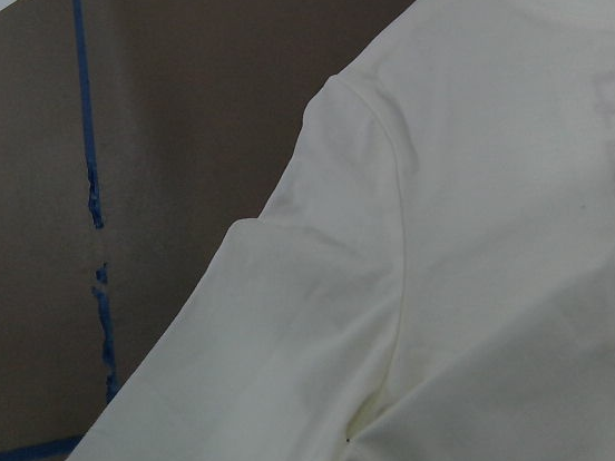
Depth to point (343, 371), please.
Options: 564 millimetres | 285 millimetres | 401 millimetres
=> 285 millimetres
Depth to point (220, 189), please.
Options: 345 millimetres | 194 millimetres
=> 345 millimetres
Depth to point (69, 390), please.
Options: 359 millimetres | 233 millimetres
=> 359 millimetres
